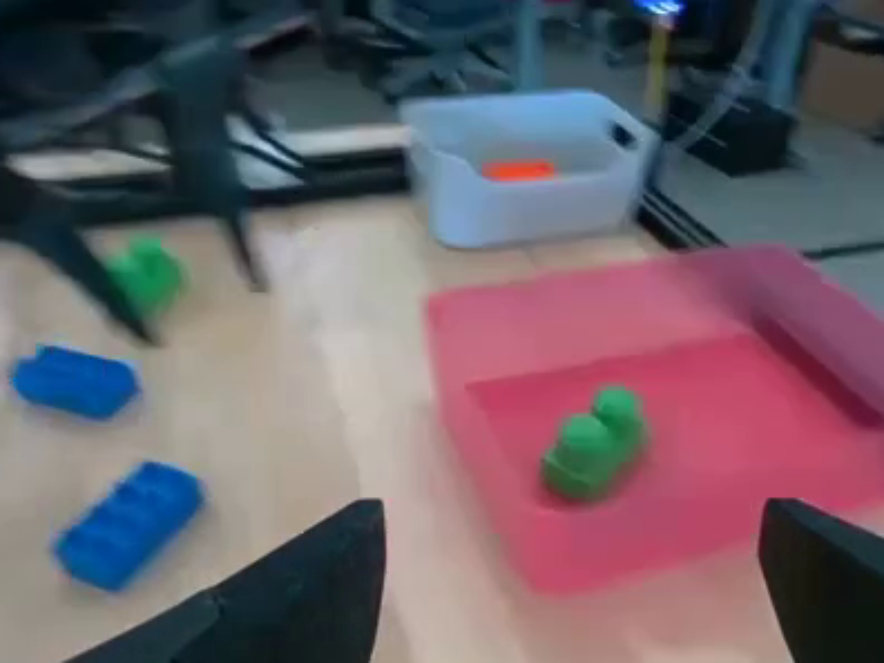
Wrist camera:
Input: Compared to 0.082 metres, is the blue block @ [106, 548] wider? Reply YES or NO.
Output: NO.
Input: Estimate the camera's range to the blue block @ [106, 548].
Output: It's roughly 0.317 metres from the lens.
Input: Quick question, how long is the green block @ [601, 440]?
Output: 0.065 metres, roughly.
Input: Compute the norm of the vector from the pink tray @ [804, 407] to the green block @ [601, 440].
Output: That's roughly 0.158 metres.
